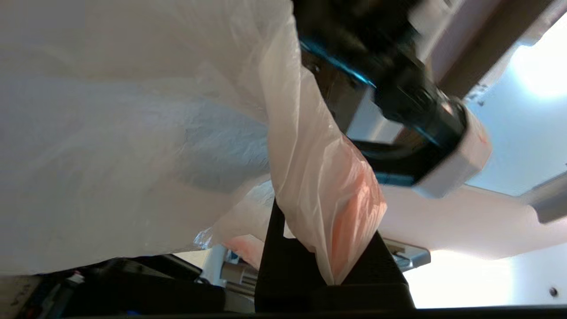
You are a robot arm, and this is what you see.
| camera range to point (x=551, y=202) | 55.8 inches |
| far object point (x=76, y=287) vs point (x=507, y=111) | point (x=507, y=111) |
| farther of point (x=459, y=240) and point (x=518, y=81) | point (x=459, y=240) |
